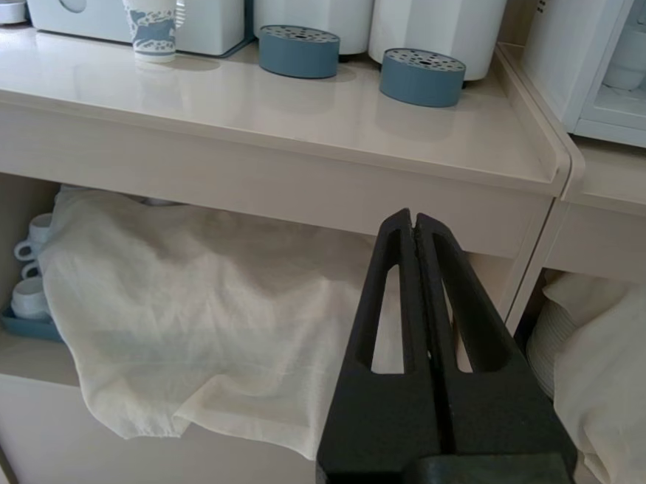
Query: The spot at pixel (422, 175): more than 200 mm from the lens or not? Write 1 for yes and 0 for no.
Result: 1
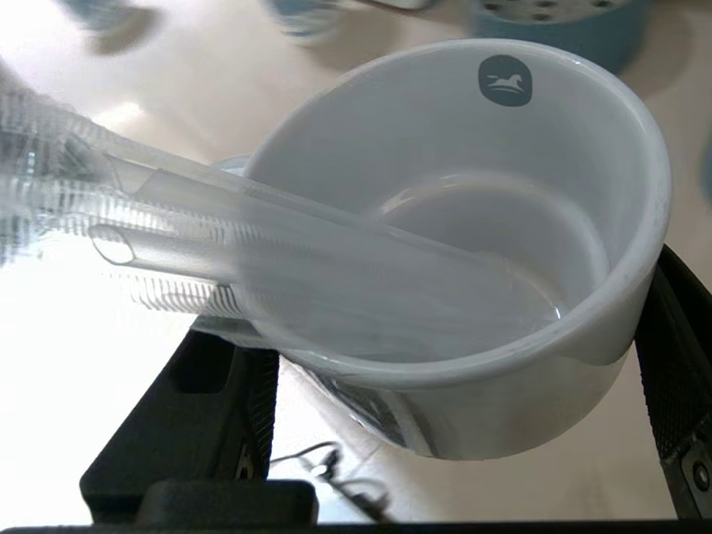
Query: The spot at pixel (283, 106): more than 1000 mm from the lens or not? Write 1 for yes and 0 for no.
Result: 0
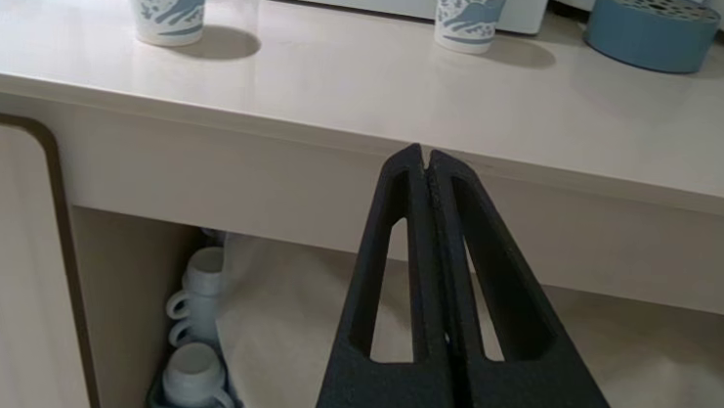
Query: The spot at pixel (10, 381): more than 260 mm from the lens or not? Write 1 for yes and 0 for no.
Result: 1
